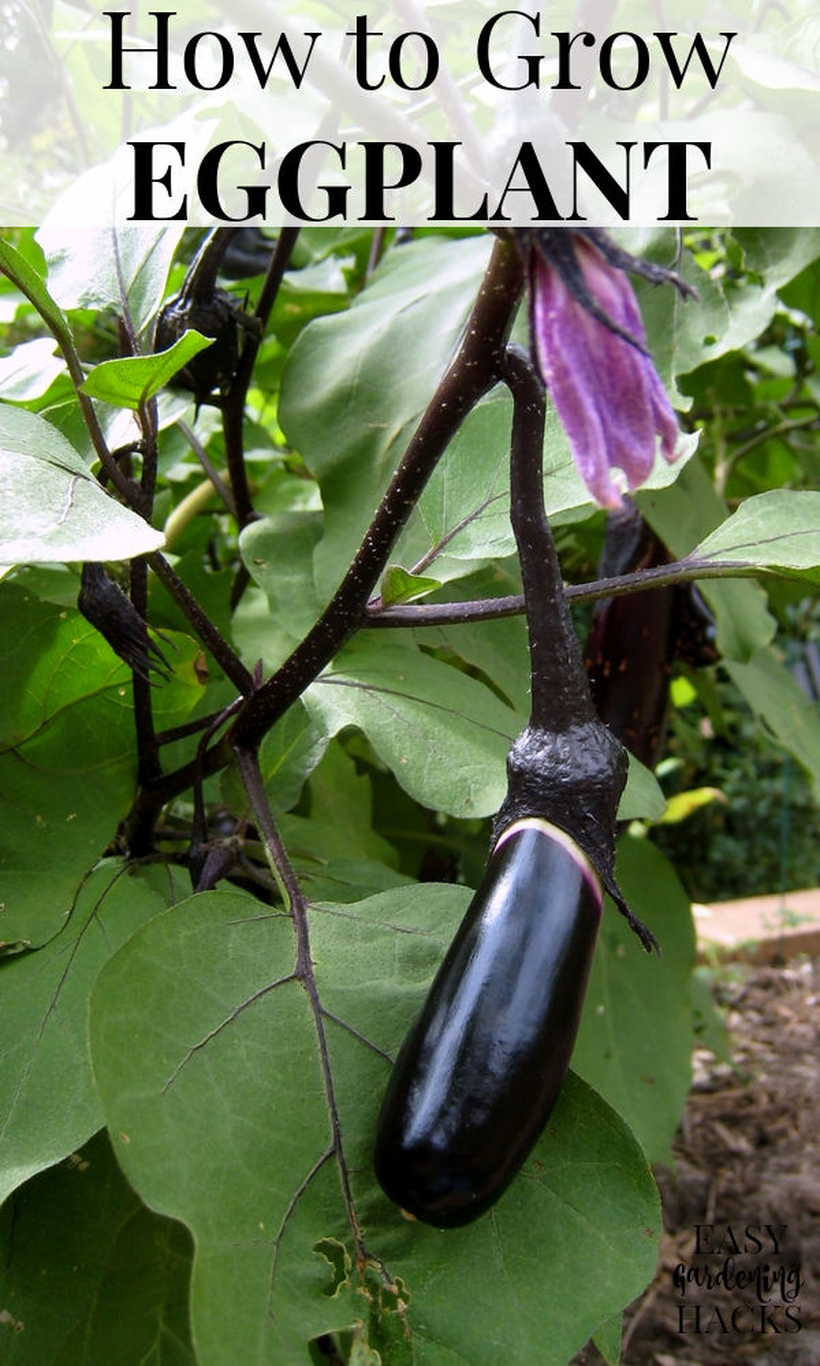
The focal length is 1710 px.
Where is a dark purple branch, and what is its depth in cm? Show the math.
Position in the image: (398, 495)
Edges: (254, 745), (517, 253)
Apparent size = sqrt((517 - 254)^2 + (745 - 253)^2) = 558 px
Real size: about 9.6 cm
Depth = focal length * real size / apparent size = 1710 * 9.6 / 558 = 29.4 cm
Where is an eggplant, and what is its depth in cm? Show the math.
Position in the image: (494, 1031)
Edges: (424, 1220), (563, 834)
Apparent size = sqrt((563 - 424)^2 + (1220 - 834)^2) = 410 px
Real size: about 6.6 cm
Depth = focal length * real size / apparent size = 1710 * 6.6 / 410 = 27.5 cm
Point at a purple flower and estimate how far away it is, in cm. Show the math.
Position in the image: (597, 357)
Edges: (567, 229), (630, 488)
Apparent size = sqrt((630 - 567)^2 + (488 - 229)^2) = 267 px
Real size: about 3.6 cm
Depth = focal length * real size / apparent size = 1710 * 3.6 / 267 = 23.1 cm
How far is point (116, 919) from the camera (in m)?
0.368
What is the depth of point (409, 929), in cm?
34.1
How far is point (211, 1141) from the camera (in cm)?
29.7
